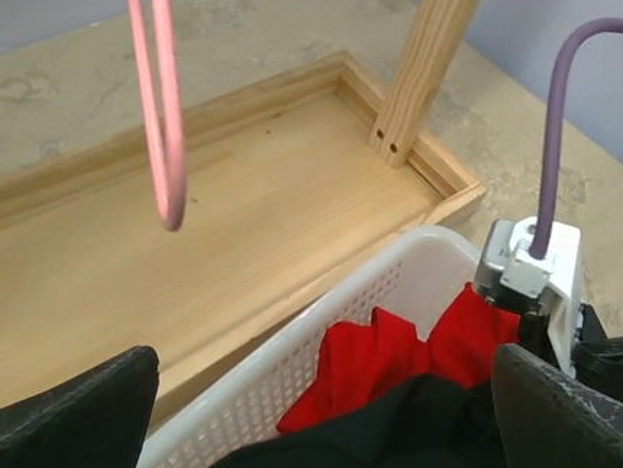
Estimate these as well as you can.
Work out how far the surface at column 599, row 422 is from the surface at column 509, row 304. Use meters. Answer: 0.188 m
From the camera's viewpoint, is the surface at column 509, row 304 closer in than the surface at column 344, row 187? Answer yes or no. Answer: Yes
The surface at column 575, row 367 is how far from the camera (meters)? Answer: 0.275 m
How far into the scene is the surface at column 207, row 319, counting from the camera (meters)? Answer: 0.488 m
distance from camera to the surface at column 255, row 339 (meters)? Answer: 0.438 m
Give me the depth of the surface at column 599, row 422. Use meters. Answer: 0.086 m
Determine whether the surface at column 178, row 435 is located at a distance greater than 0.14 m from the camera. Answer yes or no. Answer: Yes
